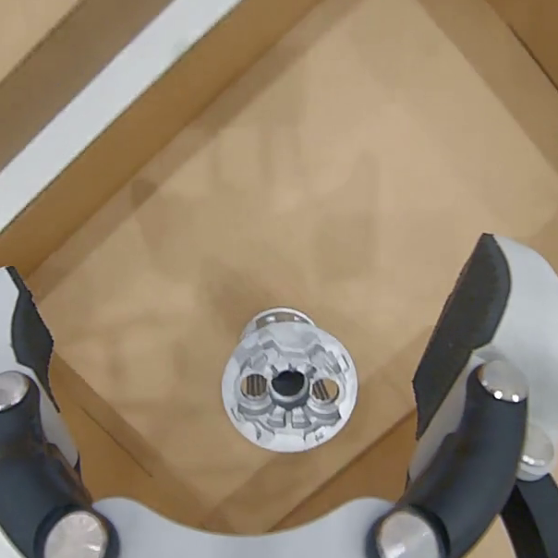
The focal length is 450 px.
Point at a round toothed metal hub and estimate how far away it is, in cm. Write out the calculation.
Pixel: (291, 385)
Edge pixels: (232, 355), (350, 414)
Size in the image = √((350 − 232)² + (414 − 355)²) = 132 px
Real size ≈ 5.7 cm
Depth = focal length × real size ÷ size in the image = 450 × 5.7 ÷ 132 = 19.4 cm
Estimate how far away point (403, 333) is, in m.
0.241
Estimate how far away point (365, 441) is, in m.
0.248
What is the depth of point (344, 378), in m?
0.193
